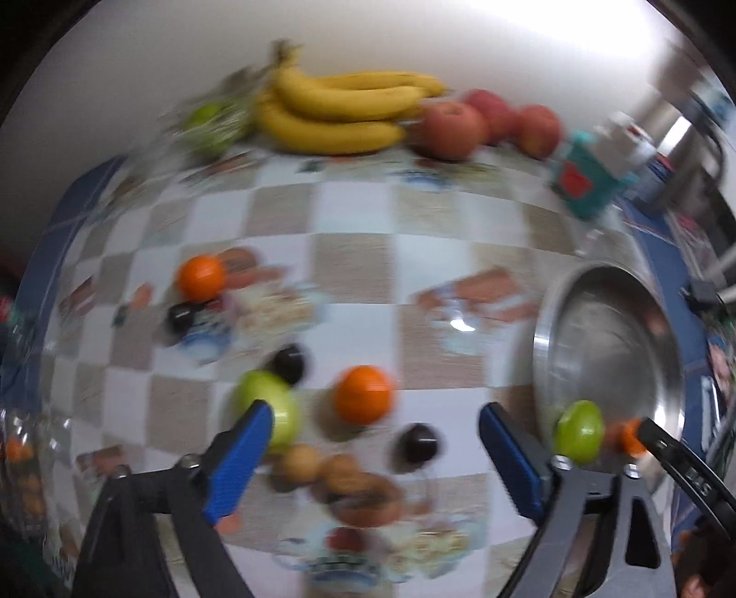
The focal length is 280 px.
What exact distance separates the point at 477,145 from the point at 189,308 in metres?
0.311

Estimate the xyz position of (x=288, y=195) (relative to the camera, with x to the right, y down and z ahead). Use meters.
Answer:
(-0.078, -0.119, 0.236)

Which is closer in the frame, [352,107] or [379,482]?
[379,482]

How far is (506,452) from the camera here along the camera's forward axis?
79 mm

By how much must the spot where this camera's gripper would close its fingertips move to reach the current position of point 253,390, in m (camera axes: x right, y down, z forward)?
(-0.069, 0.004, 0.019)

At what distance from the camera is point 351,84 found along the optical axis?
0.745 ft

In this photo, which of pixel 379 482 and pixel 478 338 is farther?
pixel 478 338

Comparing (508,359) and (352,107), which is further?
(352,107)

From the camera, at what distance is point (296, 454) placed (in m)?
0.149

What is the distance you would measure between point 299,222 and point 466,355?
17.3 cm

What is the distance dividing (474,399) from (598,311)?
16.5 cm

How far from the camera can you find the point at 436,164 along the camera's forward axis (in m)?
0.261

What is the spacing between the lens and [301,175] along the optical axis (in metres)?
0.247

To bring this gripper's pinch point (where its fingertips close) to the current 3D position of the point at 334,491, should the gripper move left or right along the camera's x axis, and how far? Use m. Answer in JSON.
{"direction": "left", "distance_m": 0.023}

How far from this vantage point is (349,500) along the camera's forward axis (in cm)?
15.9

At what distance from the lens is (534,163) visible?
0.286 meters

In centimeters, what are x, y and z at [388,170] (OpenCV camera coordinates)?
(1.6, -15.3, 25.3)

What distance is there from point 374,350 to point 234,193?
0.210 m

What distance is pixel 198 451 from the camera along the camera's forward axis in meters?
0.162

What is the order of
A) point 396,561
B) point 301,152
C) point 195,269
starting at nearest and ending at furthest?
point 396,561
point 195,269
point 301,152

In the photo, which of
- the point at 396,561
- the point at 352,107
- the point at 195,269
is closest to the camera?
the point at 396,561

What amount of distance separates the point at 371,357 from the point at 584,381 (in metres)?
0.185

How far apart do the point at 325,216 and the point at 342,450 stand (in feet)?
0.606

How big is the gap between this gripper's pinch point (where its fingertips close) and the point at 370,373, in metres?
0.030

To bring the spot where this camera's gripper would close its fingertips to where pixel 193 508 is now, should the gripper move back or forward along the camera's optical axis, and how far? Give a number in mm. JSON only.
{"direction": "back", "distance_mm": 83}

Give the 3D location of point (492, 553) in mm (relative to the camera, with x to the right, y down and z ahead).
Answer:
(89, 170, 143)

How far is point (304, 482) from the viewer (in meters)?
0.146
